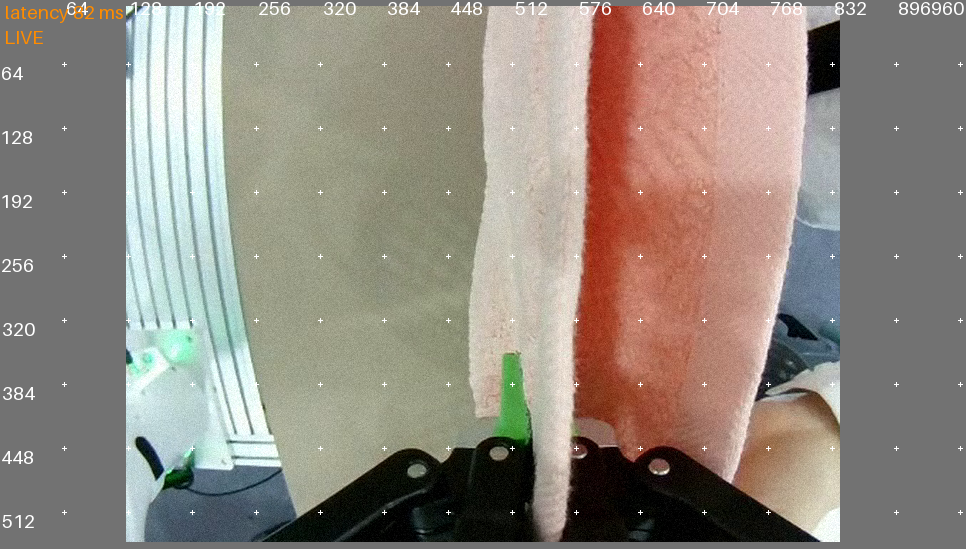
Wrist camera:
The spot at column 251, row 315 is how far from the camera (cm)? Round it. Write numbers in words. Fifty-one centimetres.
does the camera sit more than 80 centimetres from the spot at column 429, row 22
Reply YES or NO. NO.
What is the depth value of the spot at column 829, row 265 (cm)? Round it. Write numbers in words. One hundred fifty-seven centimetres.
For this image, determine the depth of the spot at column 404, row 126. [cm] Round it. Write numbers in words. Forty-eight centimetres.
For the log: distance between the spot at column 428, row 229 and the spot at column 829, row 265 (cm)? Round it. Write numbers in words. One hundred sixty-nine centimetres.
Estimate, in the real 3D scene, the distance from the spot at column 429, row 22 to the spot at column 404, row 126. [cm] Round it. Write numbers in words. Eleven centimetres.
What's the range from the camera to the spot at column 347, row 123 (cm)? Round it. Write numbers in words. Forty-seven centimetres.
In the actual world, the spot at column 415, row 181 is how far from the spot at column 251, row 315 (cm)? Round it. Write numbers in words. Twenty-three centimetres.
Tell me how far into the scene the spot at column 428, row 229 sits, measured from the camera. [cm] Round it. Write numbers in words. Fifty-one centimetres.
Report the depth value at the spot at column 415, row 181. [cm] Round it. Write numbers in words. Forty-nine centimetres.
